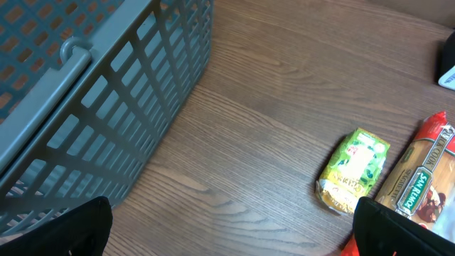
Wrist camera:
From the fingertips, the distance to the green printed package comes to 31.6 cm.
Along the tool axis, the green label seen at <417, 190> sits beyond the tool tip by 18.8 cm.
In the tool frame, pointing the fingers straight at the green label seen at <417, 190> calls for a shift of 27.5 cm right and 15.5 cm down.
